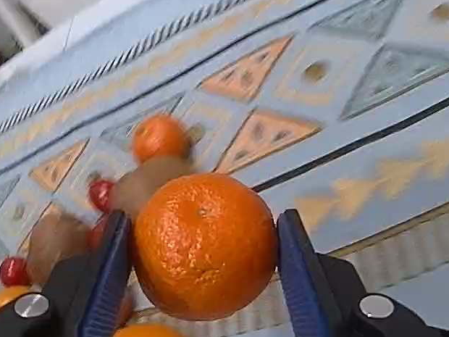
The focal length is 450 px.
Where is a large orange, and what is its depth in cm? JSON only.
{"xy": [158, 135], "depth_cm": 30.9}
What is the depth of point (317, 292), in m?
0.09
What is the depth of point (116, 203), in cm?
26.9
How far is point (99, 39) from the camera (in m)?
0.52
